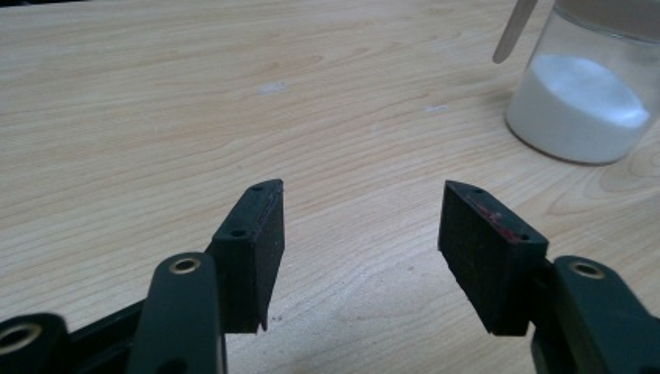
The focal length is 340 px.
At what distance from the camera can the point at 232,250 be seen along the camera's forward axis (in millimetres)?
72

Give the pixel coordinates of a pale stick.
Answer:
(514, 30)

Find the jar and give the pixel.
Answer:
[581,100]
